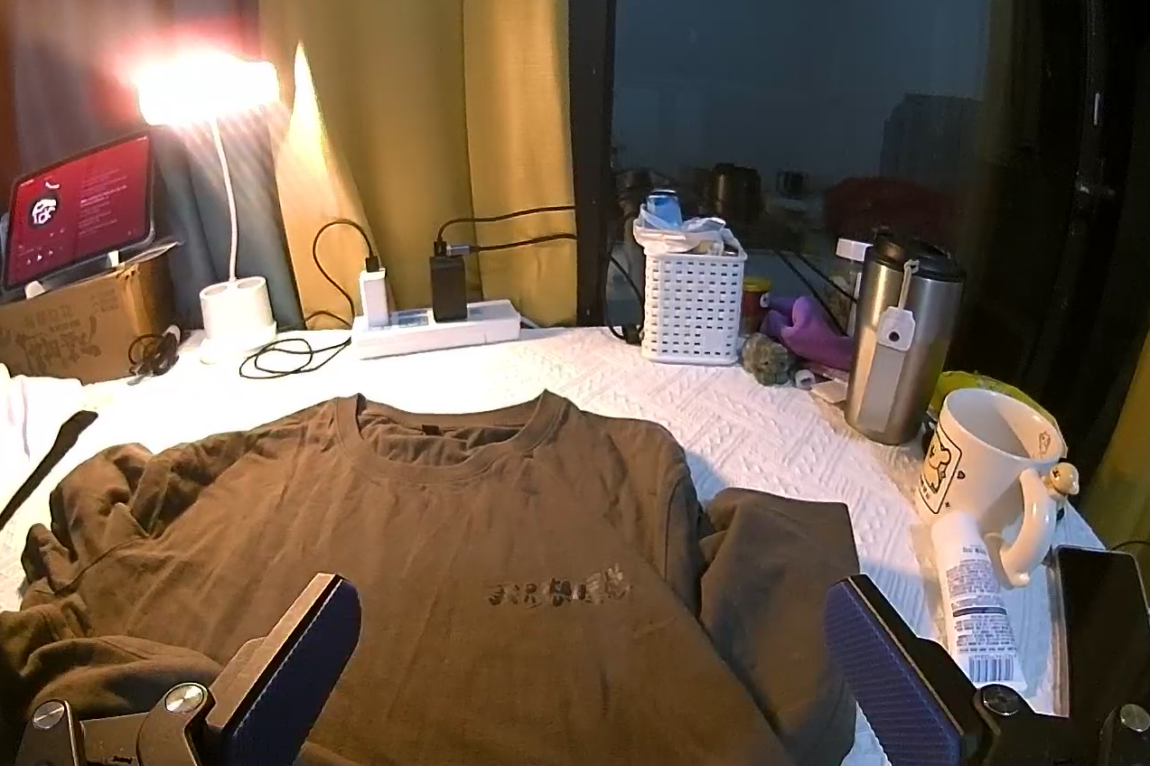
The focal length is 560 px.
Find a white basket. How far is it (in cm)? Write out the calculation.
Location: (695, 294)
Opposite edges: (644, 302), (740, 306)
Span in the image = sqrt((740 - 644)**2 + (306 - 302)**2) = 96 px
Physical span ~ 9.4 cm
Depth = focal length * physical span / span in the image = 560 * 9.4 / 96 = 54.8 cm
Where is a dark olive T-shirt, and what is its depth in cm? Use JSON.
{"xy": [579, 742], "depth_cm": 21.3}
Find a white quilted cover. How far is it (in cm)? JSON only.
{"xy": [744, 433], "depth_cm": 44.3}
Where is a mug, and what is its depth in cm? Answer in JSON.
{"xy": [991, 465], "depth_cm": 27.8}
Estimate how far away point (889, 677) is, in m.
0.08
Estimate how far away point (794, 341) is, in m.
0.51
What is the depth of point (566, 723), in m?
0.22
